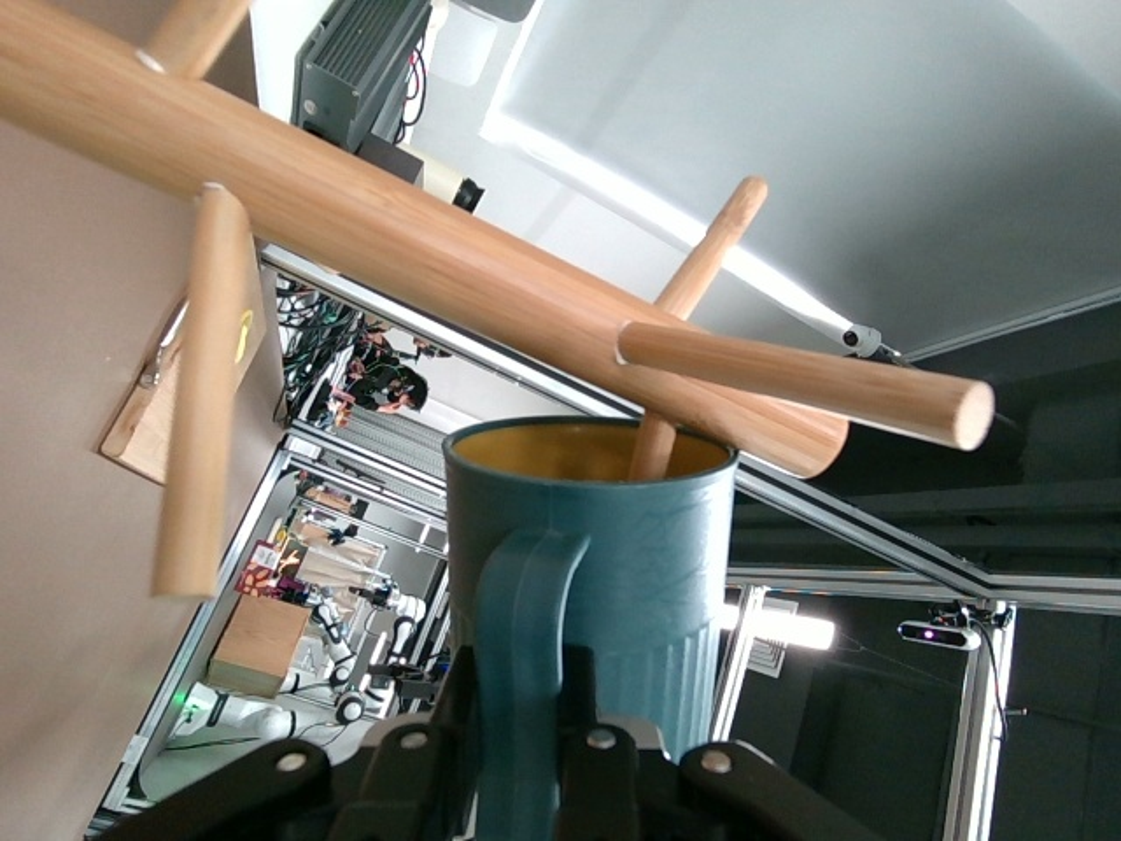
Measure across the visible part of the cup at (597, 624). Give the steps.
Real size ≈ 6.6 cm
Opposite edges: (453, 631), (717, 620)
Size in pixels = √((717 − 453)² + (631 − 620)²) = 264 px
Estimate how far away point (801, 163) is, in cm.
273.8
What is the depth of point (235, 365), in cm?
13.1
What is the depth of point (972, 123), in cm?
233.0
